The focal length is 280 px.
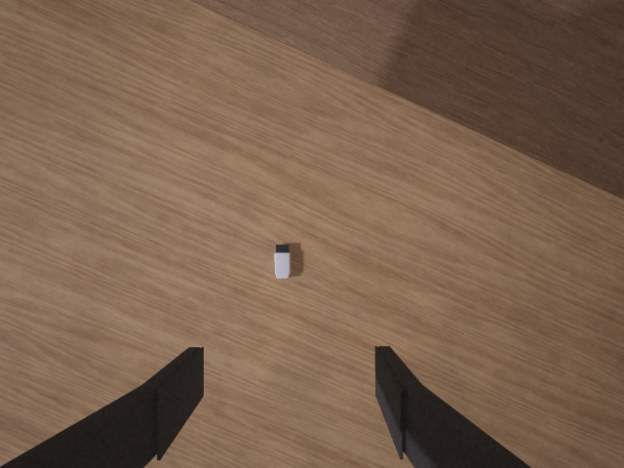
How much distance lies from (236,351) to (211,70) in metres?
0.308

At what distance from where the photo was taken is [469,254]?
1.043 feet

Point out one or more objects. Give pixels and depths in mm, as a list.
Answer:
- plug [282,261]: 302 mm

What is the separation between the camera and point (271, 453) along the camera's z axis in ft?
0.999

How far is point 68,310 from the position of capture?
299 mm

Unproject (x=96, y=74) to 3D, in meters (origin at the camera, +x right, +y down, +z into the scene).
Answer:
(-0.234, -0.172, 0.306)

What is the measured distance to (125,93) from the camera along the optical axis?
1.006ft

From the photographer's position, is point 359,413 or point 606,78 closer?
point 359,413

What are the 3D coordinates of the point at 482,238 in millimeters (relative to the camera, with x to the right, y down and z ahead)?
(192, 5, 319)

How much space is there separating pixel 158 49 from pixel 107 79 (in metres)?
0.064

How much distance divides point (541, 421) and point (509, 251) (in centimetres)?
19.4

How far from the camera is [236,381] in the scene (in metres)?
0.305

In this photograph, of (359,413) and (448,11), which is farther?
(448,11)

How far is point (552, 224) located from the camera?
1.058ft

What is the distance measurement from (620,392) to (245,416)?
424mm

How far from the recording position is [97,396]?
0.298 m

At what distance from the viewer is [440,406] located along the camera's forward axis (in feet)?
0.242
